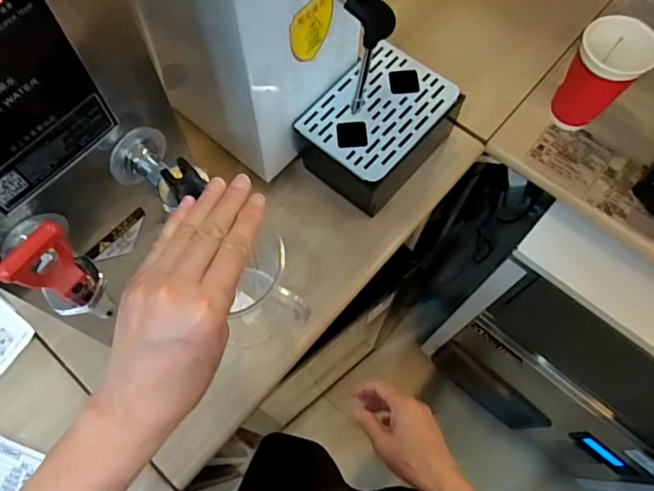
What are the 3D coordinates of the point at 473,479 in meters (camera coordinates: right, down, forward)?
(0.396, 0.640, 1.399)

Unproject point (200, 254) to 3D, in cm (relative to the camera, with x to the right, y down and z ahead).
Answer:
(-7.6, 0.5, 29.6)

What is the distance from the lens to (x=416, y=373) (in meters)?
1.446

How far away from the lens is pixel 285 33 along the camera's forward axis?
495 mm

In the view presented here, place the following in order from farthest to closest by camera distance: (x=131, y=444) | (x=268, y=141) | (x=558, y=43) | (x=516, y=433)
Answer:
1. (x=516, y=433)
2. (x=558, y=43)
3. (x=268, y=141)
4. (x=131, y=444)

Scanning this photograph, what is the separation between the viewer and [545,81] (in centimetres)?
76.0

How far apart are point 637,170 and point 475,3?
1.234ft

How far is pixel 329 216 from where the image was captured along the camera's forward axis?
0.694m

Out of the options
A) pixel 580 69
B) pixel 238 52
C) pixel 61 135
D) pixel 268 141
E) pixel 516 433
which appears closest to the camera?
pixel 61 135

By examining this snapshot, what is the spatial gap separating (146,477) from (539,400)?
851 mm

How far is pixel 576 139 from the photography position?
28.83 inches

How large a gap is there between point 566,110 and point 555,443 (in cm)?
90.9

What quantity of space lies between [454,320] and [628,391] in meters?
0.339

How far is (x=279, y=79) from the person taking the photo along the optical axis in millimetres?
556

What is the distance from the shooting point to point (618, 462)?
40.50 inches

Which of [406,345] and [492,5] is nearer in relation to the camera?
[492,5]

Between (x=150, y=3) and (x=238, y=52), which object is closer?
(x=238, y=52)

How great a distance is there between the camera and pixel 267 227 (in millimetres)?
676

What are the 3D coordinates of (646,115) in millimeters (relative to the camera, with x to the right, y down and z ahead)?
(471, -192, 780)

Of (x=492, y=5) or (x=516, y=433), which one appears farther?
(x=516, y=433)

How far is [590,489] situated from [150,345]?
1.317 m

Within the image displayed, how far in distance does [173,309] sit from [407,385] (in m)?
1.269

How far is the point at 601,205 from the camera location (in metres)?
0.695
